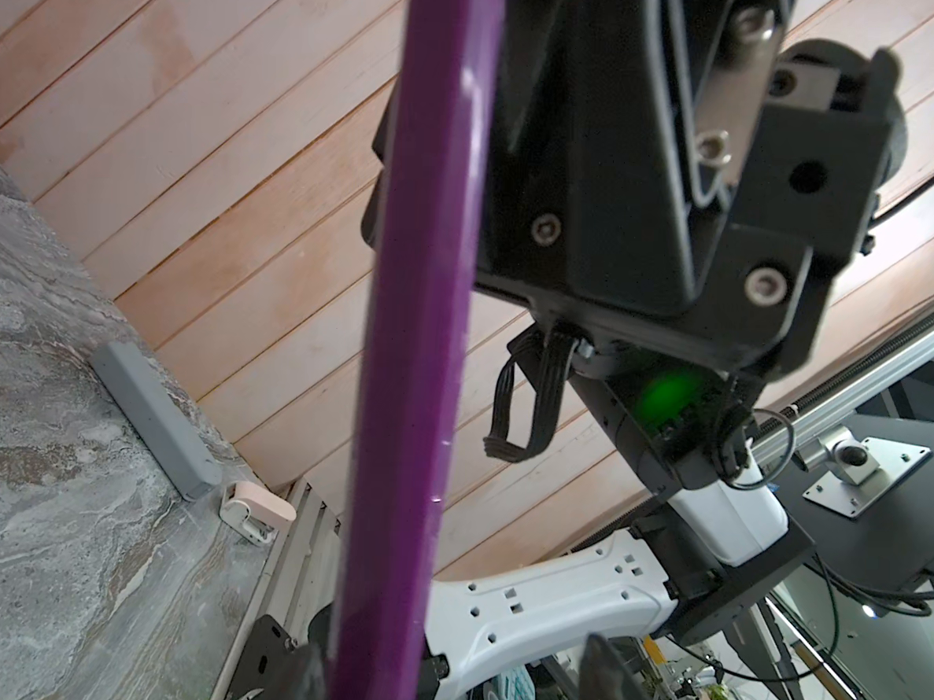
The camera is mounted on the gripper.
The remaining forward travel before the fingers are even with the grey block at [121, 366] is 32 centimeters.
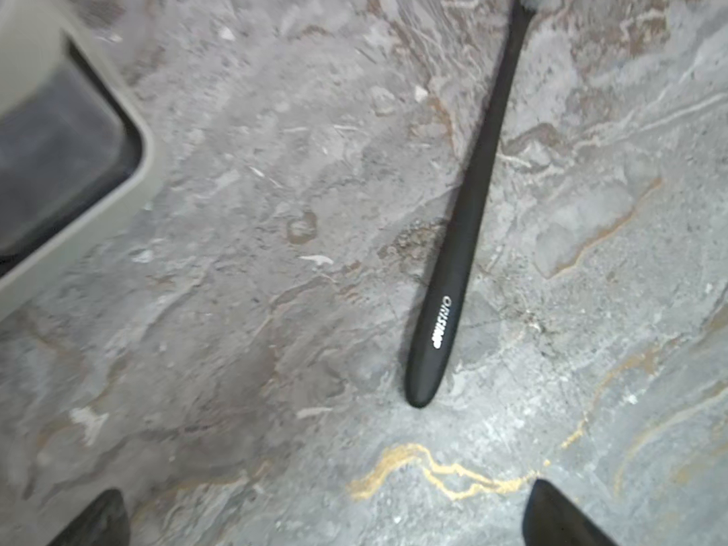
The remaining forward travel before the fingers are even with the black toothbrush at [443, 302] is 9 centimeters.
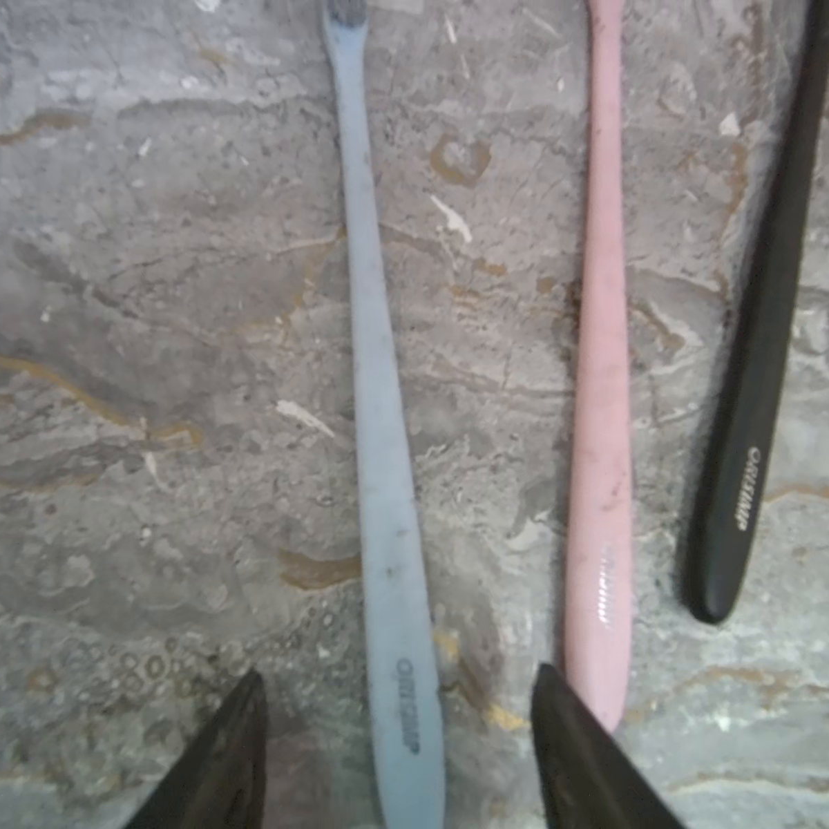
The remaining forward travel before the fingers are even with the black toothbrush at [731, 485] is 3 centimeters.
